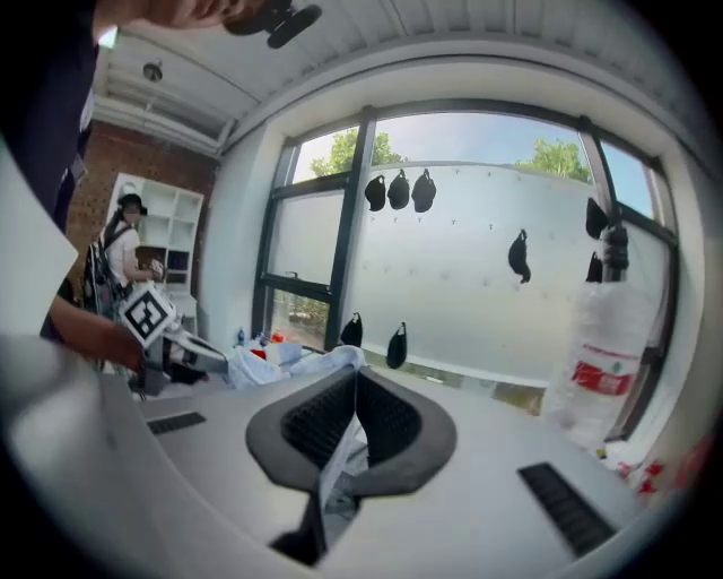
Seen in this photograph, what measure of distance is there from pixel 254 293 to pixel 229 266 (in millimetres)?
344

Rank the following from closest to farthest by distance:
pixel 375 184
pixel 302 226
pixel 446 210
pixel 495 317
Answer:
pixel 495 317
pixel 446 210
pixel 375 184
pixel 302 226

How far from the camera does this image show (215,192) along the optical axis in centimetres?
163.3

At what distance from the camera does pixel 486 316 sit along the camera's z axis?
31.18 inches

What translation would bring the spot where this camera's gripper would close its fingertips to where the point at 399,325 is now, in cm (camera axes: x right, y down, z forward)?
(26.4, 18.7, 90.2)

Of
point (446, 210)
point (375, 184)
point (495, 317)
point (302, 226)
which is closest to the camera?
point (495, 317)

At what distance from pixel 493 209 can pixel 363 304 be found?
38.33 inches

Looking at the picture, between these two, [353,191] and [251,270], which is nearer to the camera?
[353,191]

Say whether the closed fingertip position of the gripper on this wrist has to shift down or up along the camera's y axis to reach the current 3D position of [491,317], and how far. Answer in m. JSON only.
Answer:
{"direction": "down", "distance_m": 0.118}

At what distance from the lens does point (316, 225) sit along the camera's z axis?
125.3 cm

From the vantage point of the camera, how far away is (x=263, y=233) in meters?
1.459

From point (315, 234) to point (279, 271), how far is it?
0.495 m

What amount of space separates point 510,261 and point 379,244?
77.0cm

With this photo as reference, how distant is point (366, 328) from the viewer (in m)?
1.101

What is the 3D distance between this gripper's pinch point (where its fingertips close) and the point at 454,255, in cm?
96.9

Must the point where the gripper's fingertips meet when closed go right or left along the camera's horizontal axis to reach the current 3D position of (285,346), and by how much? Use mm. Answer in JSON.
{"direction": "left", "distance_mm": 347}

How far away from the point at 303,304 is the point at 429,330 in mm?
972

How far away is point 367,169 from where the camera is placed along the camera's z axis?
1065 millimetres

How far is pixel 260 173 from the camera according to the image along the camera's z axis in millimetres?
1285

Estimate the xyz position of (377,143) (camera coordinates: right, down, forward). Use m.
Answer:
(0.156, -1.071, 1.059)

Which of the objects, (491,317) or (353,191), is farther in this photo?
(353,191)

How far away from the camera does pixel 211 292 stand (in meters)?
1.496

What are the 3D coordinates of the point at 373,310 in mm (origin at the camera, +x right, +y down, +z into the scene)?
(104, 158, 1083)

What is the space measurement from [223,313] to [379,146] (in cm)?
193.7

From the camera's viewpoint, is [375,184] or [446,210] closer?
[446,210]

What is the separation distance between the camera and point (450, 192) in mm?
866

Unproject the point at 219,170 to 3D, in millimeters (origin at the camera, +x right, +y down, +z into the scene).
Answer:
(-1844, -1553, 1659)
